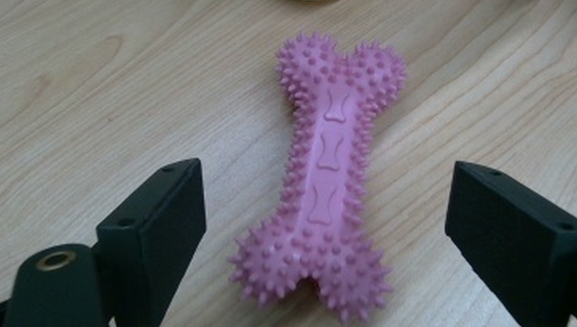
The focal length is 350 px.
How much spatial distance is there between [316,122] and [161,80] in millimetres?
89

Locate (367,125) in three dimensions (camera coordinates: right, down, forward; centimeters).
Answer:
(3.2, -1.6, 14.1)

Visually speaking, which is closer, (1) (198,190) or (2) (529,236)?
(2) (529,236)

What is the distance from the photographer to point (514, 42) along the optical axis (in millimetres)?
184

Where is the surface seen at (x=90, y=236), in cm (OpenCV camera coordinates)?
(-8.6, 3.2, 15.0)

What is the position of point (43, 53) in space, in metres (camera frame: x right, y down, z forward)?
(-0.129, -0.058, 0.183)

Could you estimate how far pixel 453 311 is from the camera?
0.139 metres

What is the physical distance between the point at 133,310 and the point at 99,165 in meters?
0.112

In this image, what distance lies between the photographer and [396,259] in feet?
0.480

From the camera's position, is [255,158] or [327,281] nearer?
[327,281]

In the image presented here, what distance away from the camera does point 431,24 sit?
0.189m

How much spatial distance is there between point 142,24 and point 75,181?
0.091 meters

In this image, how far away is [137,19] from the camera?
19.0 cm

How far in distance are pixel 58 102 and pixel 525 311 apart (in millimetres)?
202

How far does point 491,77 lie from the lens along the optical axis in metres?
0.177

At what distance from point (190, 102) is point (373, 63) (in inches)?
3.54

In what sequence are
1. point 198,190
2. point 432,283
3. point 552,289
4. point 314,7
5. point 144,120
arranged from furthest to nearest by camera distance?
point 314,7, point 144,120, point 432,283, point 198,190, point 552,289

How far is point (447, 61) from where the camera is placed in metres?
0.180

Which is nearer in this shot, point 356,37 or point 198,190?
point 198,190

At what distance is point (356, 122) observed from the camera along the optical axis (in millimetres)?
138

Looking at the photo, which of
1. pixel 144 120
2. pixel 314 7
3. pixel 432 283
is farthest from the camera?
pixel 314 7

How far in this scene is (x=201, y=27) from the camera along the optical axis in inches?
7.41

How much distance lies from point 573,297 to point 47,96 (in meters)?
0.215
